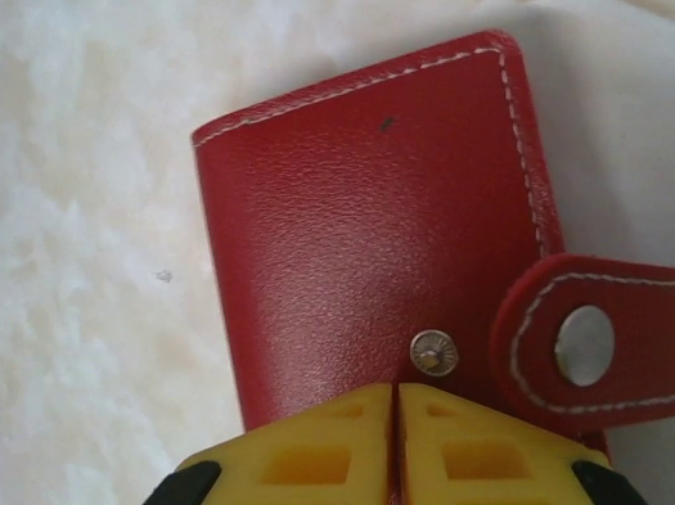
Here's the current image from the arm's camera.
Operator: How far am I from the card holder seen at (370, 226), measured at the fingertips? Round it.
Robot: 0.03 meters
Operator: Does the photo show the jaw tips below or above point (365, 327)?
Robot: below
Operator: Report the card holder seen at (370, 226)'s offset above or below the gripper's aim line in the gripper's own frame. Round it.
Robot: 0.03 meters up
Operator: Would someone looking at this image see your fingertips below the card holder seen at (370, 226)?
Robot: yes
